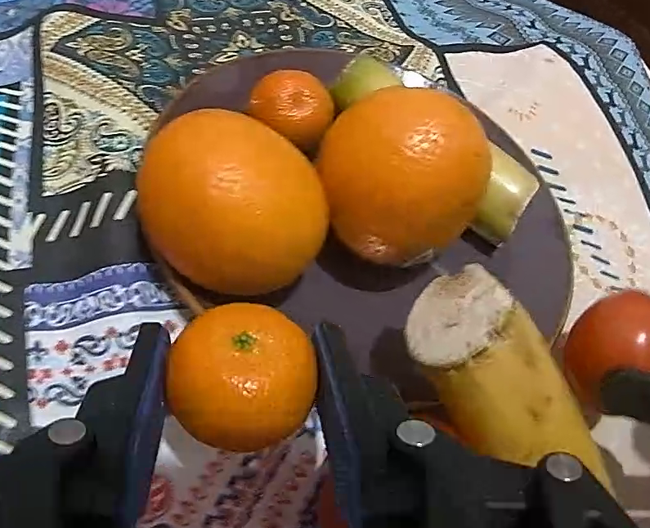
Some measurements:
Looking through the camera, the dark purple round plate at x=530, y=272 is about 0.216 m away.
The distance from the camera to the spot at pixel x=572, y=120 comes out to 0.277 m.
Seen from the camera, the small round orange tangerine at x=241, y=376 lies at a depth of 0.105 m.
The Euclidean distance from the spot at pixel x=500, y=127 to the dark purple round plate at x=530, y=272 measures 0.097 m.
From the viewpoint, the spot at pixel x=575, y=208 is farther than the spot at pixel x=171, y=271 by approximately 0.100 m.
